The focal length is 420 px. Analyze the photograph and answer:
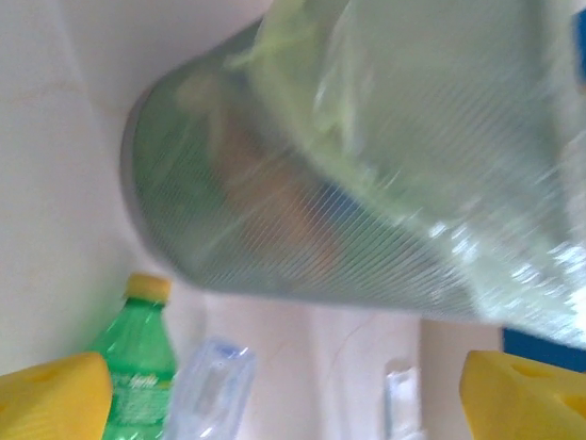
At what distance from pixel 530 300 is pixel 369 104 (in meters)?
0.104

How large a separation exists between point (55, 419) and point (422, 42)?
155 millimetres

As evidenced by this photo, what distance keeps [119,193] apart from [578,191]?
28.5 centimetres

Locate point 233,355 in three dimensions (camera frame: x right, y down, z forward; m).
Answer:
(-0.050, 0.114, 0.351)

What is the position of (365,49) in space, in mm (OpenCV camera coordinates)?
(28, -66, 162)

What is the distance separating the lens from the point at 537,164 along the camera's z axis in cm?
13.7

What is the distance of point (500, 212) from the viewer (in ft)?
0.466

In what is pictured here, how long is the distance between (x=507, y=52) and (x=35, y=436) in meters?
0.158

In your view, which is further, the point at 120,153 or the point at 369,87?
the point at 120,153

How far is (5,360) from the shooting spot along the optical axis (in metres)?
0.242

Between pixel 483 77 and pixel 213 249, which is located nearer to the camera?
pixel 483 77

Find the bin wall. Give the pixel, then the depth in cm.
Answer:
(362, 250), 21.8 cm

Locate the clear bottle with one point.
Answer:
(202, 400)

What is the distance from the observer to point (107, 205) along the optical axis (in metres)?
0.304

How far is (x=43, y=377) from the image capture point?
0.078 metres

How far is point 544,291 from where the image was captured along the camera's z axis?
0.545ft

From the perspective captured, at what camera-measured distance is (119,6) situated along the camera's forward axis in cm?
32.9

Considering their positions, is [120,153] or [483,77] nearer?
[483,77]

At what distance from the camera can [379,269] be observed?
0.722 feet

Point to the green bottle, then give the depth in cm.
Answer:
(132, 389), 24.5 cm
